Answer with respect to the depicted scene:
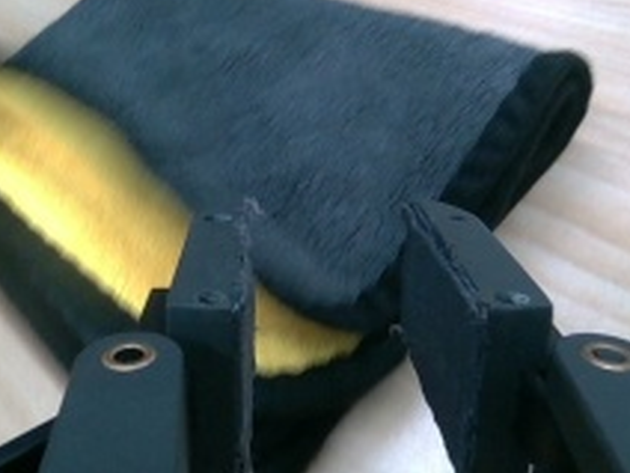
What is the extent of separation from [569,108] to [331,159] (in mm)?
68

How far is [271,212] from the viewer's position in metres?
0.178

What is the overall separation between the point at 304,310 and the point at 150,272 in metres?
0.048

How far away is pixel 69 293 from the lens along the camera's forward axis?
0.588ft

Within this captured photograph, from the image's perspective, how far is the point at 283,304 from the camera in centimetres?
15.7

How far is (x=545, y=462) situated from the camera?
0.072m

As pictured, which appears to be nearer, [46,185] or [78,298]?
[78,298]

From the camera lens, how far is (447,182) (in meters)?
0.167

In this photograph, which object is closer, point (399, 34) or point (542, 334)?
point (542, 334)

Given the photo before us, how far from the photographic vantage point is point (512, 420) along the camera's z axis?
7.6cm

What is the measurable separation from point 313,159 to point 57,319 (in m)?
0.086

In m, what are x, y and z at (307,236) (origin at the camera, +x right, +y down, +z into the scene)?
(-0.002, 0.000, 0.170)

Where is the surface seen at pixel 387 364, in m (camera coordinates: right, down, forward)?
(0.017, 0.030, 0.153)

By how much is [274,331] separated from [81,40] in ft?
0.515

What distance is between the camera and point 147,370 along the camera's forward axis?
6.4 cm

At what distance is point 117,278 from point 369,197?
7.2cm

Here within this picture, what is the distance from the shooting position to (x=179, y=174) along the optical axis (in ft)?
0.638

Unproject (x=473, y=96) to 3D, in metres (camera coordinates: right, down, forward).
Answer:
(0.043, -0.038, 0.177)

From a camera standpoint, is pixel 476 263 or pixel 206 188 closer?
pixel 476 263

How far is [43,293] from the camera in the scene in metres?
0.184

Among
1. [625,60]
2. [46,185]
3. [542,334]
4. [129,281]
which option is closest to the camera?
[542,334]

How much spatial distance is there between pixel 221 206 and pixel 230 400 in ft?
0.378

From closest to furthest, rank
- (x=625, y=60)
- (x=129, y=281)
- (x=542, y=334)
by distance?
(x=542, y=334), (x=129, y=281), (x=625, y=60)
